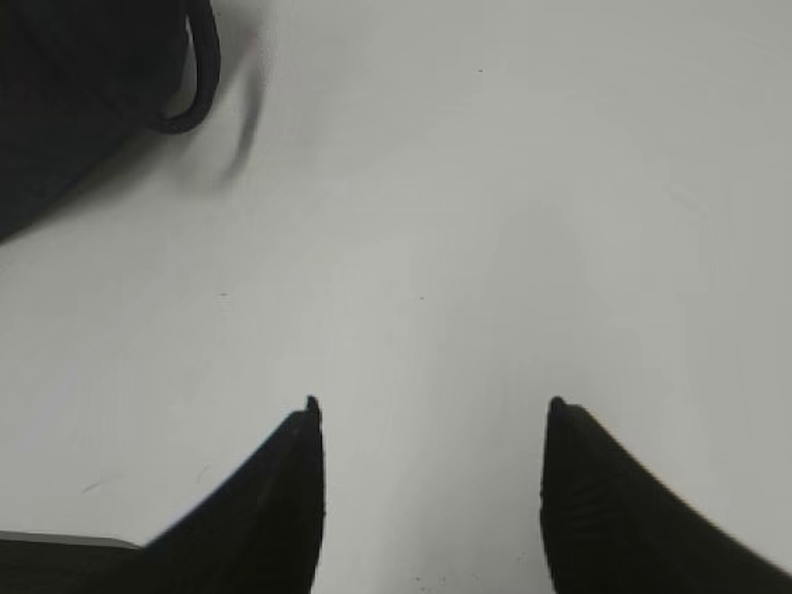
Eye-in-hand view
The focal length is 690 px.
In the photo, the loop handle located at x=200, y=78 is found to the left of the gripper.
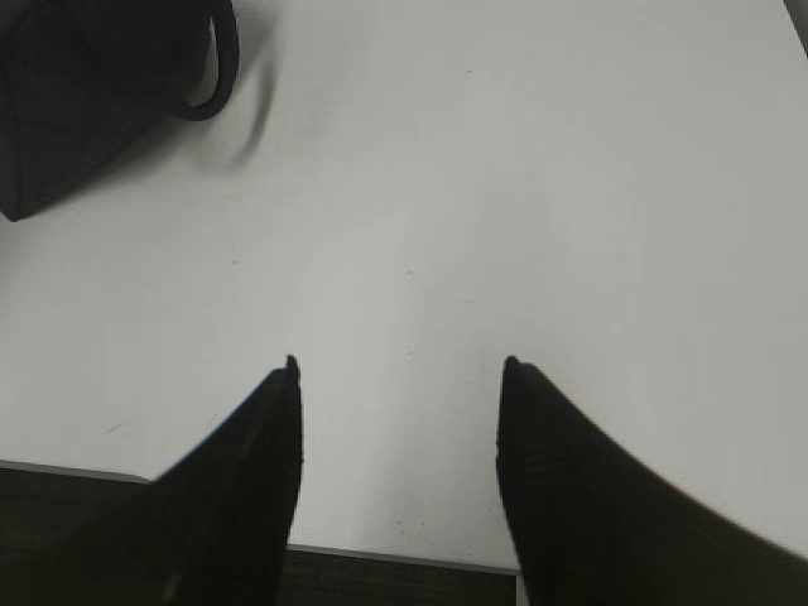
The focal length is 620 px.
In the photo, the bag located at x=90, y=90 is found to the left of the gripper.
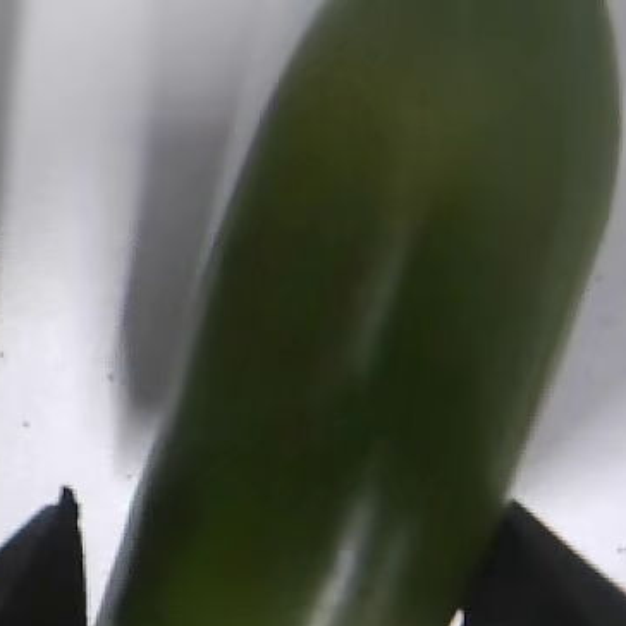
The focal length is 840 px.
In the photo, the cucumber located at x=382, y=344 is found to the right of the gripper.
